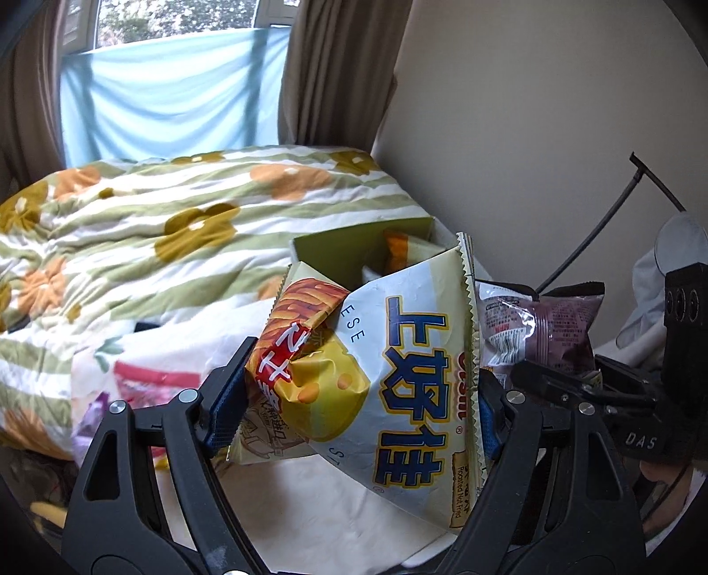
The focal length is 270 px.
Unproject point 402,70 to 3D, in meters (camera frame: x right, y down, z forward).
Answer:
(0.240, -1.009, 1.085)

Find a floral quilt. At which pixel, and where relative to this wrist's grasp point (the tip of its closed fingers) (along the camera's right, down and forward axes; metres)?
(133,230), offset (-0.694, -0.161, 0.511)

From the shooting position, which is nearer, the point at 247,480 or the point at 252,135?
the point at 247,480

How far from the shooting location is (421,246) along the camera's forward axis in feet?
1.37

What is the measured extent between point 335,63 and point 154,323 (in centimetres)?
129.9

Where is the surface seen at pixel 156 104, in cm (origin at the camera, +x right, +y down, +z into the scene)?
(-97.4, -82.2, 88.4)

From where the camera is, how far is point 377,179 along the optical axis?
1.11 m

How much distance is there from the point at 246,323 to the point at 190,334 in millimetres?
92

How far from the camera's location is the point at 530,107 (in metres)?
0.63

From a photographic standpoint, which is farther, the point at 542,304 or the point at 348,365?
the point at 542,304

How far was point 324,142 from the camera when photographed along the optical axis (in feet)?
4.57

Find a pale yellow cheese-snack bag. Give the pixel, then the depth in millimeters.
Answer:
(390,381), 72 millimeters

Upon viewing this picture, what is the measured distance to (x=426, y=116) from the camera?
1058 millimetres

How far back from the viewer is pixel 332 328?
83 millimetres

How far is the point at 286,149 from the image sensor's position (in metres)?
1.17

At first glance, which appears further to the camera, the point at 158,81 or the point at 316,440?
the point at 158,81

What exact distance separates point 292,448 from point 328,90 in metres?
1.44

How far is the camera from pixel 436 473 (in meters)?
0.07

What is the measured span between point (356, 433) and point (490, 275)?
1.02 m
